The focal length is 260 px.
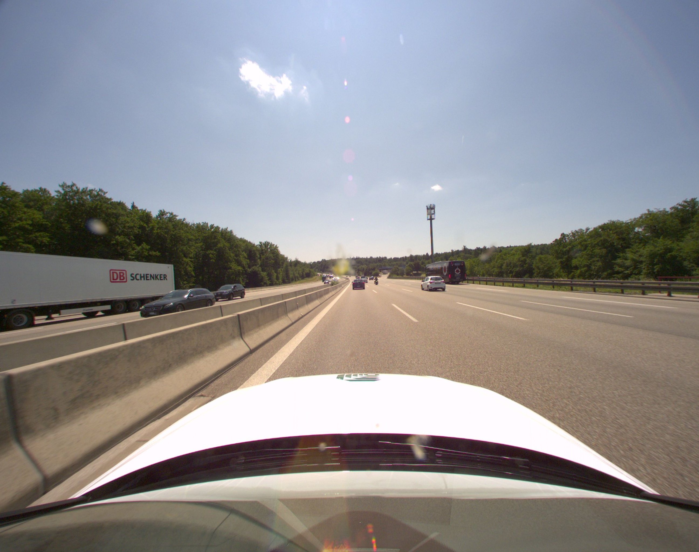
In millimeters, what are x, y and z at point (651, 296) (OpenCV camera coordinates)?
(17840, 1279, 15722)

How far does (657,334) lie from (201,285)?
8805 cm

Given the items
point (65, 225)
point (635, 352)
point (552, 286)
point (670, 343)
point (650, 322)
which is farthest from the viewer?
point (65, 225)

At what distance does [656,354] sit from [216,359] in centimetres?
809

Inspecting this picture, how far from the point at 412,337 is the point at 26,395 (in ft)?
21.0

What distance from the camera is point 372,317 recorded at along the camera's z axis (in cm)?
1070

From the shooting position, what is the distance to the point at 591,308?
1179 cm

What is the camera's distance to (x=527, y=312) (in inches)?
438

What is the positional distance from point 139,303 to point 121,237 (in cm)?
5070

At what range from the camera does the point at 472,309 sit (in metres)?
12.4

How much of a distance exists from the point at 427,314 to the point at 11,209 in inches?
2566

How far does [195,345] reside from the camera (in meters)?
3.87

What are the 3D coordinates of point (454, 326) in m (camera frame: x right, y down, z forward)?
(3.14, 1.63, 8.23)

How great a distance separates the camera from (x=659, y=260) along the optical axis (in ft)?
226

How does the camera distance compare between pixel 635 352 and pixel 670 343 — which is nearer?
pixel 635 352

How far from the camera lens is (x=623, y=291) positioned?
17288 millimetres

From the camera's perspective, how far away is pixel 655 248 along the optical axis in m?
69.1

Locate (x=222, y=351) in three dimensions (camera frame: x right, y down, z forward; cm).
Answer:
(-233, 134, 460)

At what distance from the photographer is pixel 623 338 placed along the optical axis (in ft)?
20.8

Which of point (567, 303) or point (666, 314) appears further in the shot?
point (567, 303)

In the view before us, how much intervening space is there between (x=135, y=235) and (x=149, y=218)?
7690 mm

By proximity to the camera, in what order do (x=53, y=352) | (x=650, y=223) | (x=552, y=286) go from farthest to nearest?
(x=650, y=223) > (x=552, y=286) > (x=53, y=352)

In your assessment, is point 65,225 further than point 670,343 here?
Yes
